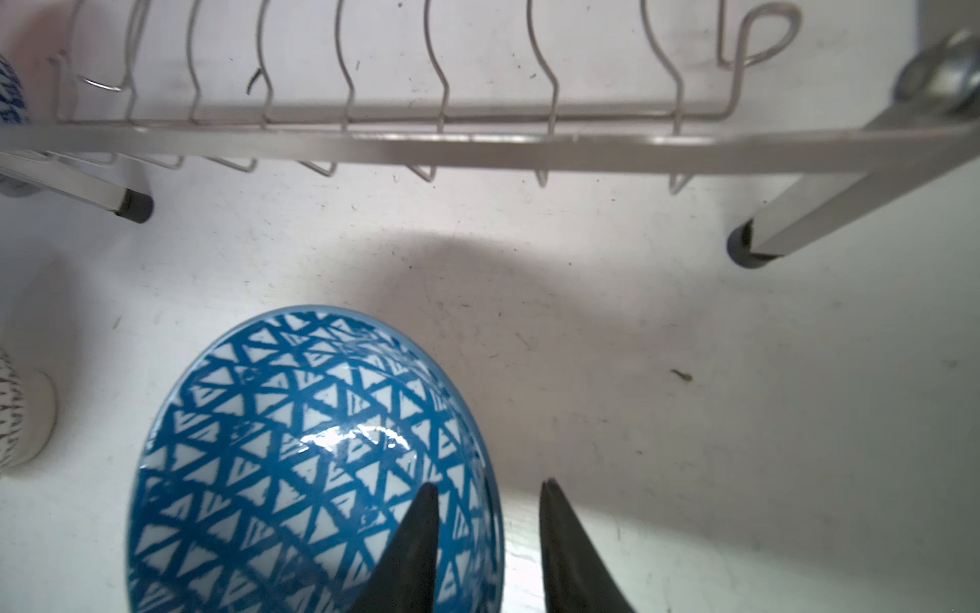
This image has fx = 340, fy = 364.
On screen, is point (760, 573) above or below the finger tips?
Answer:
below
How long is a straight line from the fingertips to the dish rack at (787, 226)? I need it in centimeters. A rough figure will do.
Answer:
11
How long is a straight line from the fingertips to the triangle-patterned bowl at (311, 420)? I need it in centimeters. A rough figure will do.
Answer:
8
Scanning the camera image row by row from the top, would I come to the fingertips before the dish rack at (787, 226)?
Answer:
no
